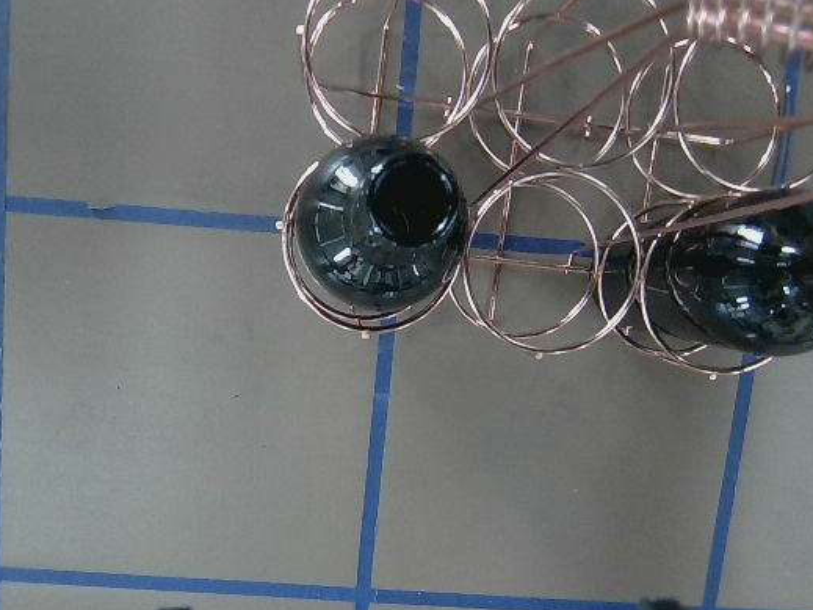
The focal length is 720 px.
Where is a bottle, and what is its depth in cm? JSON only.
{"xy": [379, 206], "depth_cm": 19.9}
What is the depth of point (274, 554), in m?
0.479
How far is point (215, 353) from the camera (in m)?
0.459
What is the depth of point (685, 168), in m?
0.454
